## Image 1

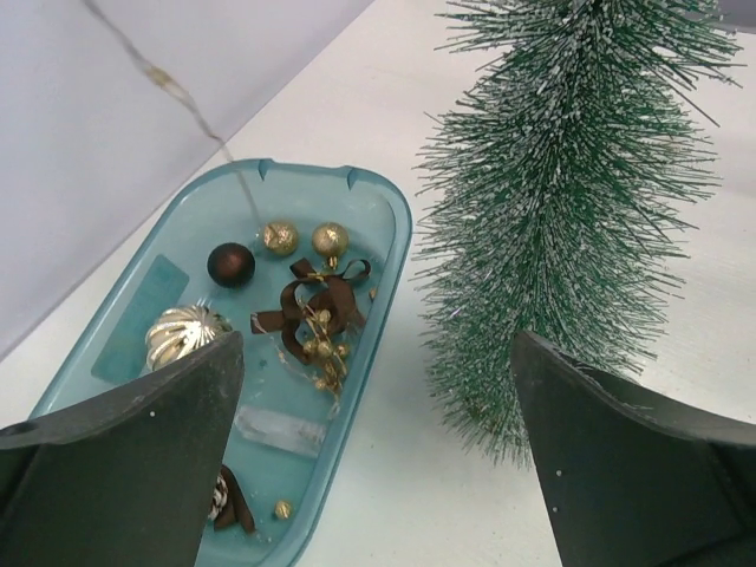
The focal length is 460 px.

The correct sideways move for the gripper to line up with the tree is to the right.
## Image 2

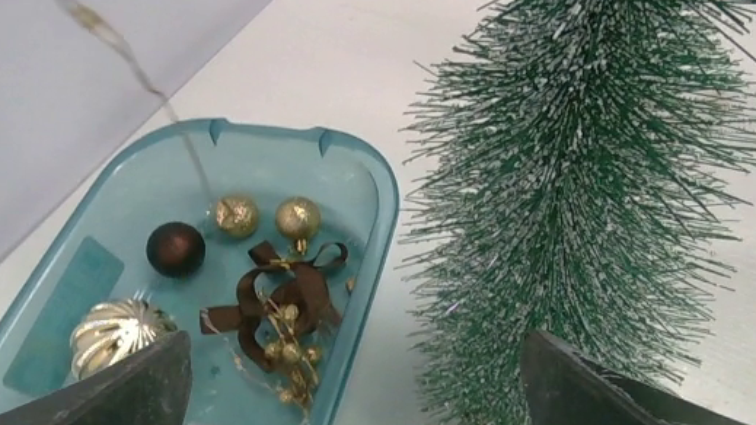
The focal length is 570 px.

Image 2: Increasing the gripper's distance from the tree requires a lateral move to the left.
